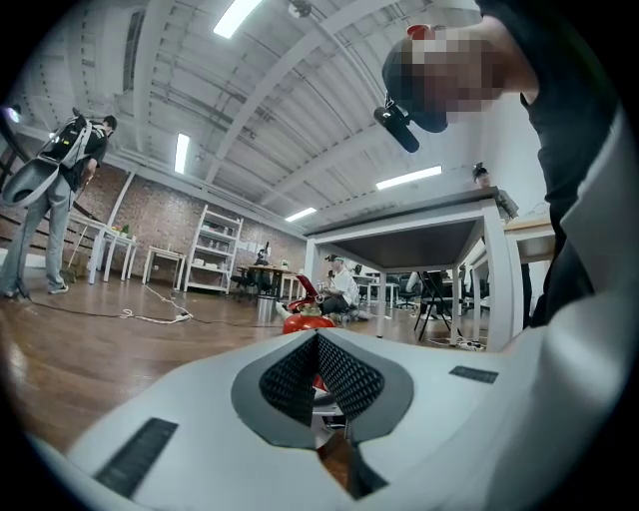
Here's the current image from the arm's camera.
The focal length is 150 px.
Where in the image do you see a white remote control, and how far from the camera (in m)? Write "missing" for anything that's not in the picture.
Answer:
missing
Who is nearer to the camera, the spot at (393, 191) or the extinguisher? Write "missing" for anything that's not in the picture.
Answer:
the extinguisher
